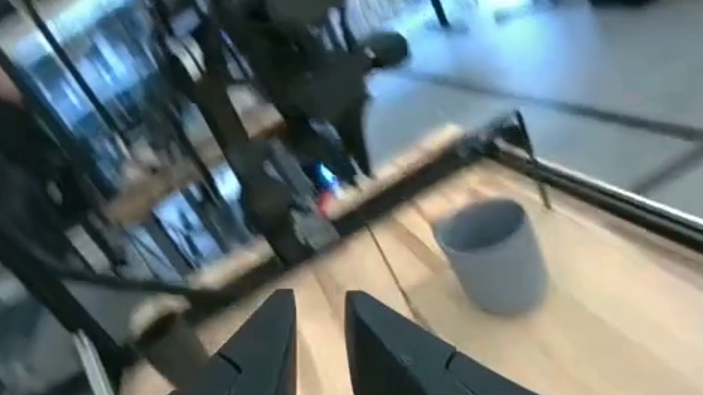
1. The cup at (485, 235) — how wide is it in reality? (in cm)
7.8 centimeters
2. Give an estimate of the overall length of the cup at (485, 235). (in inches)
4.6 inches
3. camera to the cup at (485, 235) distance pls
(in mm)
512 millimeters
